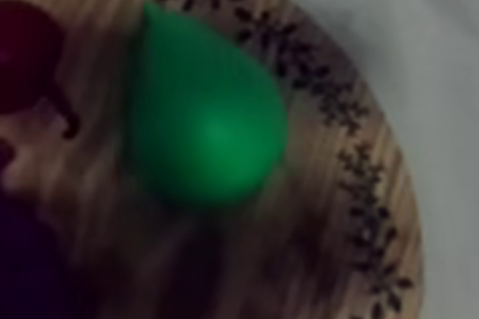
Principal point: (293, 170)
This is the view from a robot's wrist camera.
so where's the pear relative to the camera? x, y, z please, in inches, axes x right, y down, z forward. (-1.2, -0.7, 11.2)
